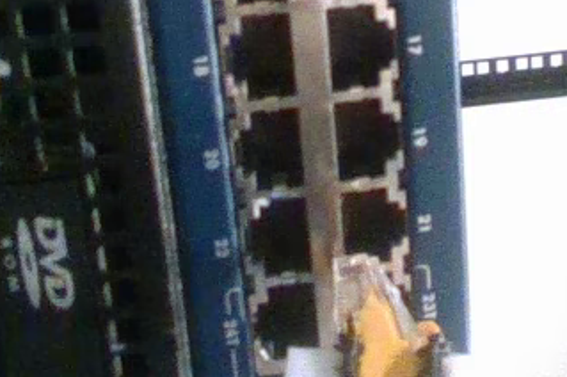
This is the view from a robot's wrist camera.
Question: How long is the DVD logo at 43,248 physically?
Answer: around 1.2 cm

